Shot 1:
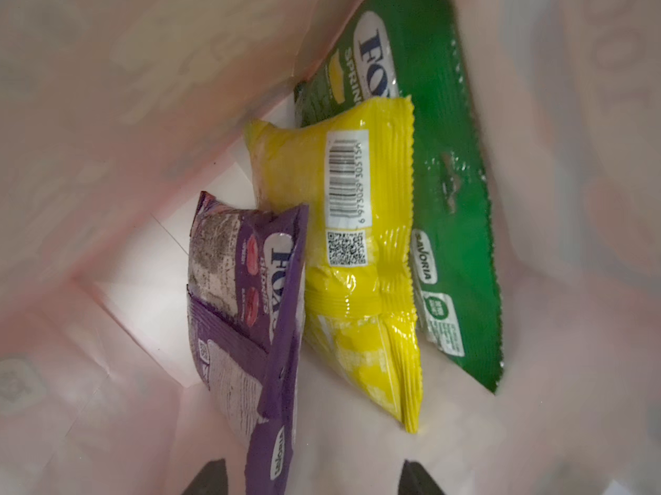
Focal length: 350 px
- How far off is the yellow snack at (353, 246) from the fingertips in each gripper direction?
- To bring the fingertips to the yellow snack at (353, 246), the gripper must move 0.8in right, 1.1in up and 3.2in forward.
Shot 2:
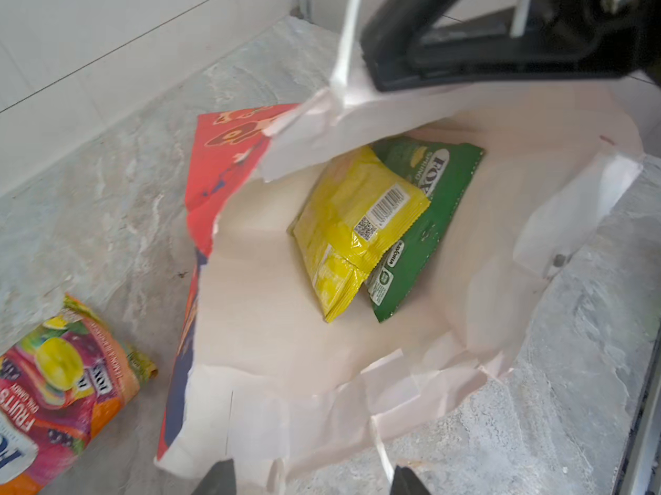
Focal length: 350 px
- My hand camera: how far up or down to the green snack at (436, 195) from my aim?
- In the gripper's frame, the green snack at (436, 195) sits relative to its pointing line, up or down, at 1.2in up.
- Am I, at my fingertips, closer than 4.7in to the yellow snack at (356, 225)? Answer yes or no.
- No
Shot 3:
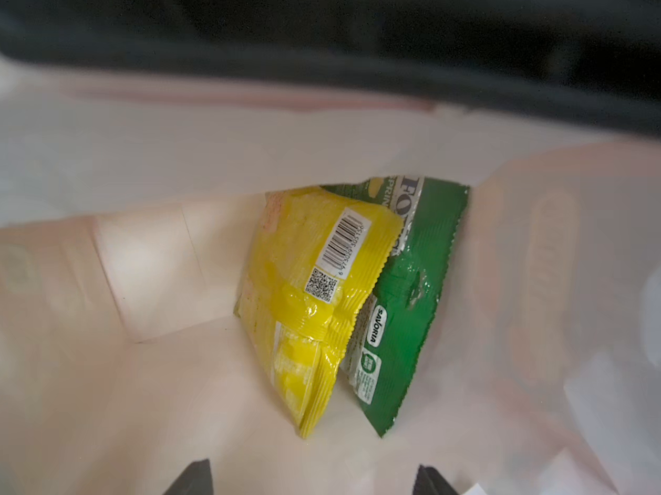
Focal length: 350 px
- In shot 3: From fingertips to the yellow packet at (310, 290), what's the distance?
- Measured from the fingertips, the yellow packet at (310, 290) is 4.2in away.
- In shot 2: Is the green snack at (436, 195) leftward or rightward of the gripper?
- To bring the tool in line with the green snack at (436, 195), nudge it right.
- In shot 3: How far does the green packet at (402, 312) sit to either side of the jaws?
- The sideways correction needed to align the end effector with the green packet at (402, 312) is 1.9in right.
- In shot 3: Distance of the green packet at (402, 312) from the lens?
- In camera coordinates, the green packet at (402, 312) has a depth of 7.2in.
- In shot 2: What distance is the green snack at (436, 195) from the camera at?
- Relative to the camera, the green snack at (436, 195) sits at a depth of 8.6in.
